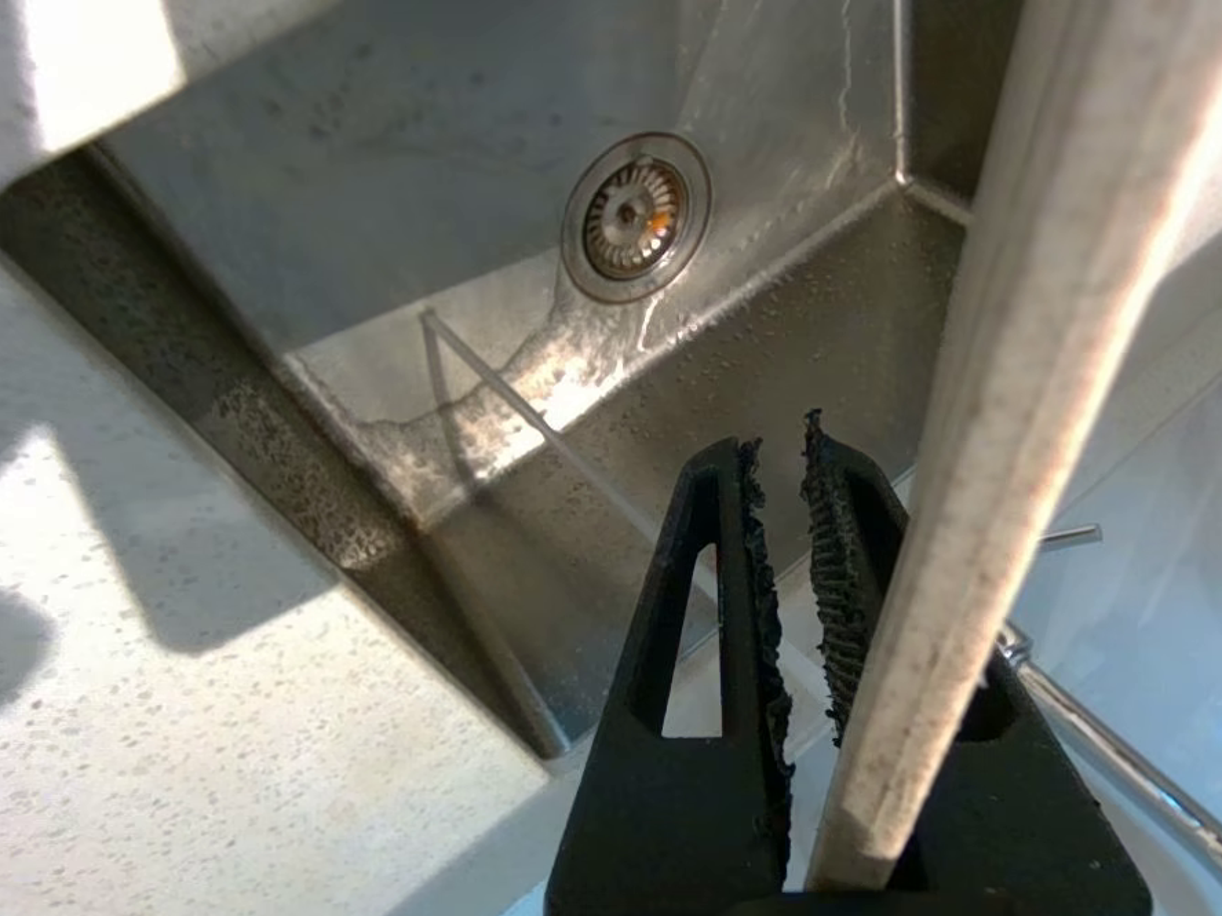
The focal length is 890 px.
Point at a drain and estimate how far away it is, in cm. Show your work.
Location: (638, 204)
Edge pixels: (598, 300), (673, 135)
Apparent size = √((673 − 598)² + (300 − 135)²) = 181 px
True size ≈ 11.6 cm
Depth = focal length × true size / apparent size = 890 × 11.6 / 181 = 57.0 cm
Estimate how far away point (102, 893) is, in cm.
32.4
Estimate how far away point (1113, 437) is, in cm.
67.0
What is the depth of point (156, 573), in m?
0.264
